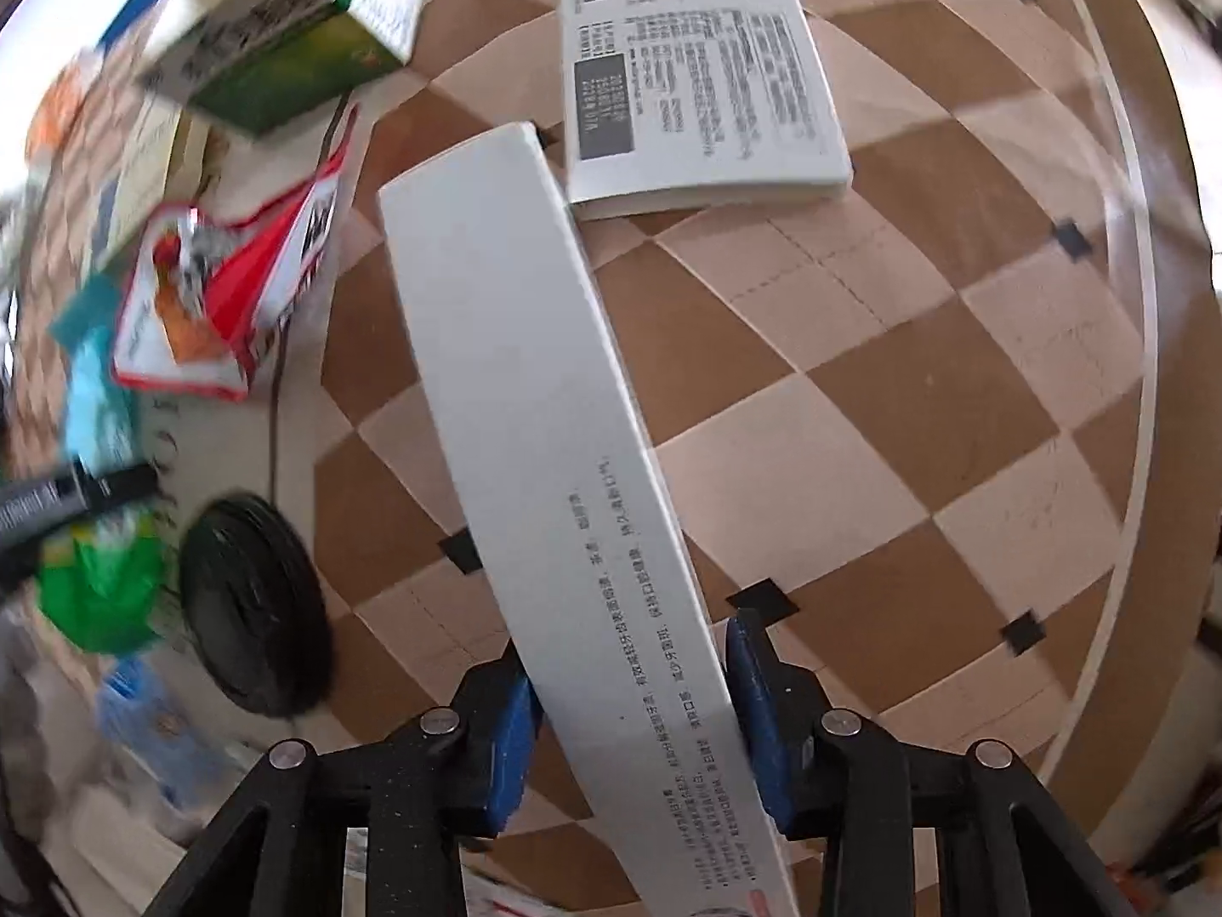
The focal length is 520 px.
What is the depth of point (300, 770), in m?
0.062
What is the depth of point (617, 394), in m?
0.086
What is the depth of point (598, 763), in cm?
9.4
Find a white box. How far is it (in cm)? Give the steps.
Location: (555, 472)
Endpoints: (493, 591), (678, 527)
Size in pixels = √((678 - 493)² + (591 - 527)²) = 196 px
Physical size ≈ 3.5 cm
Distance from the camera = focal length · physical size / size in pixels = 520 · 3.5 / 196 = 9.3 cm
